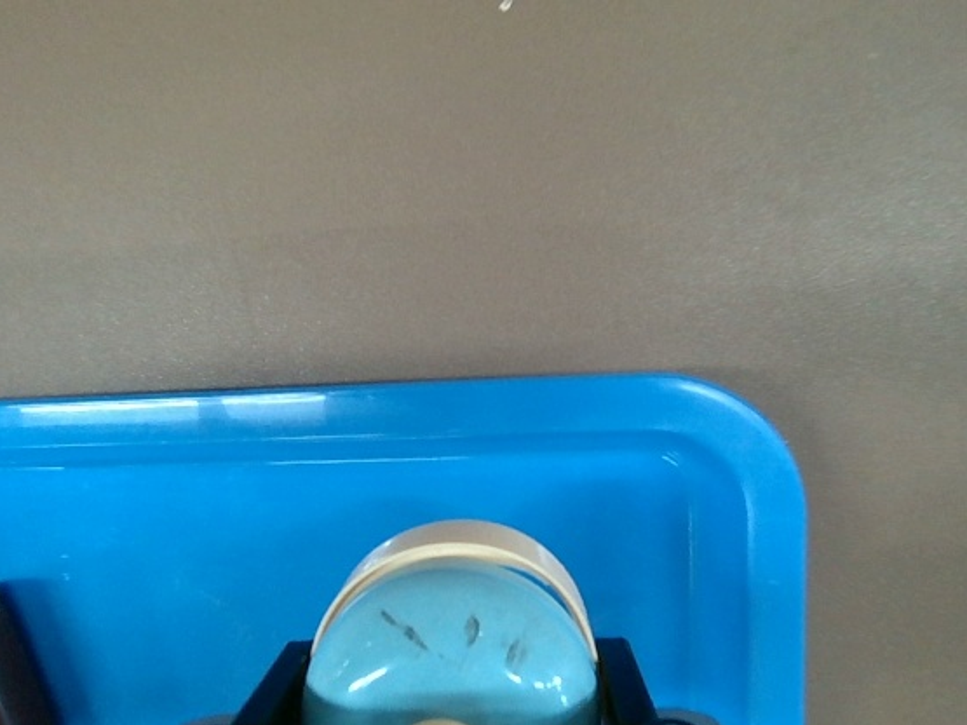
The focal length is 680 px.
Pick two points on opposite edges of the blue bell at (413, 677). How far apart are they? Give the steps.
True span ≈ 5.4 cm
Endpoints: (307, 677), (596, 677)
Apparent span = 596 - 307 = 289 px
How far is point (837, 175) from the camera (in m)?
0.18
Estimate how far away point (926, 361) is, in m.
0.18
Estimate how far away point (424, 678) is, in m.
0.12
